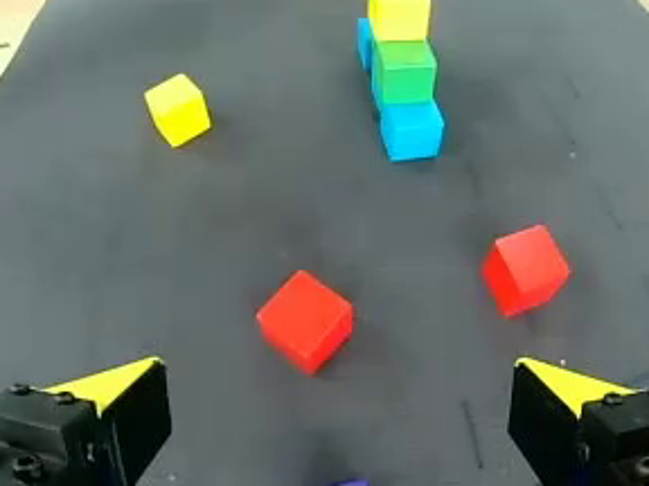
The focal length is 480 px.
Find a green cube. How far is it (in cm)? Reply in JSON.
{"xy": [404, 64], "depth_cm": 25.6}
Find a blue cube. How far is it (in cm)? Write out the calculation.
Pixel: (411, 124)
Edge pixels: (381, 133), (442, 129)
Span in pixels = sqrt((442 - 381)**2 + (133 - 129)**2) = 61 px
Real span ~ 3.6 cm
Distance = focal length * real span / span in pixels = 480 * 3.6 / 61 = 28.3 cm
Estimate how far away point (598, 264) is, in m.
0.249
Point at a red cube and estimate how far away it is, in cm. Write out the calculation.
Pixel: (305, 318)
Edge pixels: (280, 352), (330, 291)
Span in pixels = sqrt((330 - 280)**2 + (352 - 291)**2) = 79 px
Real span ~ 3.4 cm
Distance = focal length * real span / span in pixels = 480 * 3.4 / 79 = 20.7 cm
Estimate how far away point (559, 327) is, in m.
0.226
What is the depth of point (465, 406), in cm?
20.3
